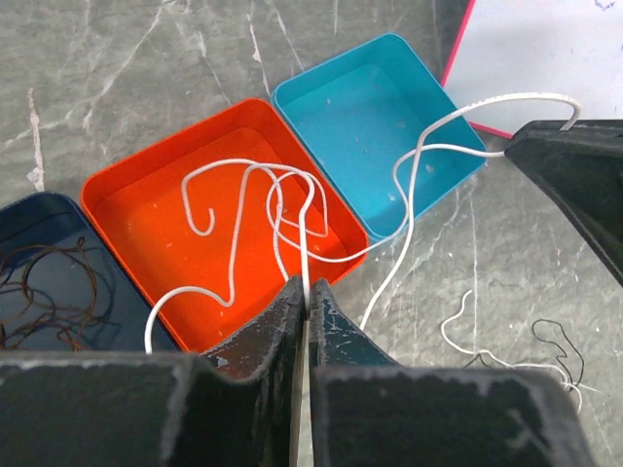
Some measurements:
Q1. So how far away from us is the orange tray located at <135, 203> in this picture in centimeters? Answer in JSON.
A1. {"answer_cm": 38.1}

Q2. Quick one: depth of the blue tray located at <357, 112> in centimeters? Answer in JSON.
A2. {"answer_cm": 48.7}

